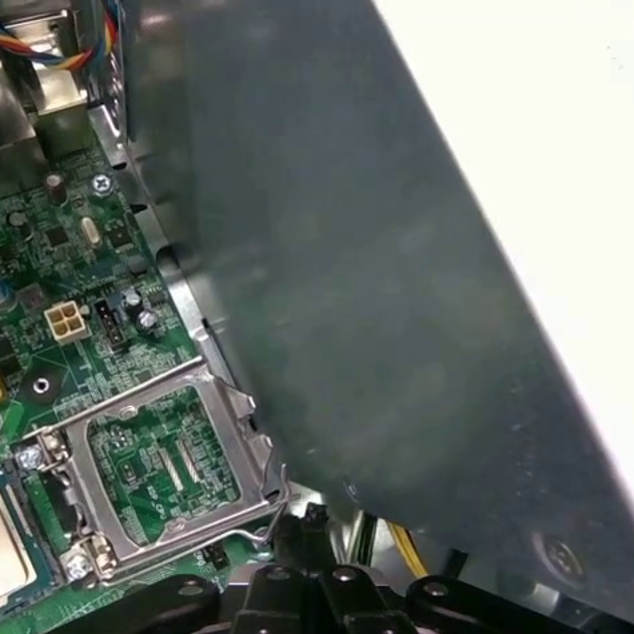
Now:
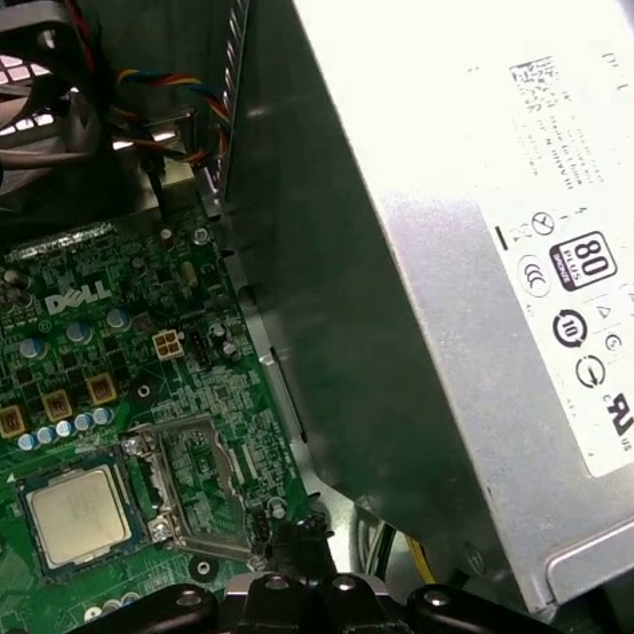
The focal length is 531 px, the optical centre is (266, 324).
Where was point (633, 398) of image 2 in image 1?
out of view
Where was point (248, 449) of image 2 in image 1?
[185, 445]
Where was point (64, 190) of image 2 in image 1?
out of view
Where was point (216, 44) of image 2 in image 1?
out of view
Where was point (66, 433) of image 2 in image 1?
out of view
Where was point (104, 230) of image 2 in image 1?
out of view
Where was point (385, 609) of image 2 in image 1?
on the gripper
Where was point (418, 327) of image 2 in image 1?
[447, 152]
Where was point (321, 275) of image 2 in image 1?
[258, 166]
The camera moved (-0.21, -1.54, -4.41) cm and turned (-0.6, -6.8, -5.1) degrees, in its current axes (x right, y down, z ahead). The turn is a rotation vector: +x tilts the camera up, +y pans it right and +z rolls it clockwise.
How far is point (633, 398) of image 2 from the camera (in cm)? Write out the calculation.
Match in image 1: out of view, so can't triangulate
Estimated depth: about 9.3 cm
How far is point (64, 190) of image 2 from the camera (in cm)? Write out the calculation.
Match in image 1: out of view, so can't triangulate
Estimated depth: about 16.4 cm
